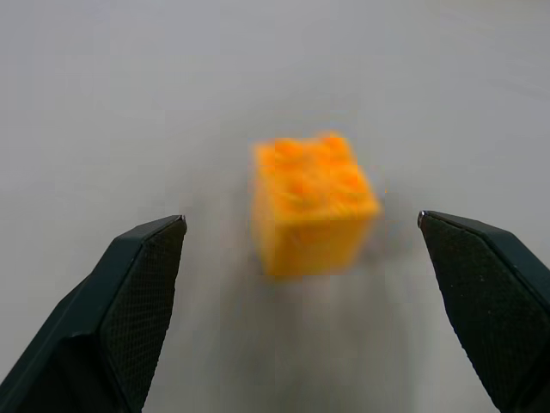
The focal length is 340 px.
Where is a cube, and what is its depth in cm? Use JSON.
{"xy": [314, 201], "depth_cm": 10.6}
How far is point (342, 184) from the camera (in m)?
0.112
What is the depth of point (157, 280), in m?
0.078
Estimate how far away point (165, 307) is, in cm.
8.2
